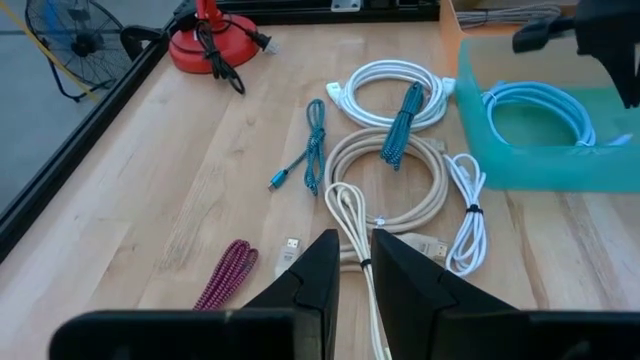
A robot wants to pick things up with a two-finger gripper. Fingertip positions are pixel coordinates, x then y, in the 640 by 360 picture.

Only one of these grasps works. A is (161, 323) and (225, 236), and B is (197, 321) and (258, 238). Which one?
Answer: B

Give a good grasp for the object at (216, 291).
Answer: [[208, 267], [253, 286]]

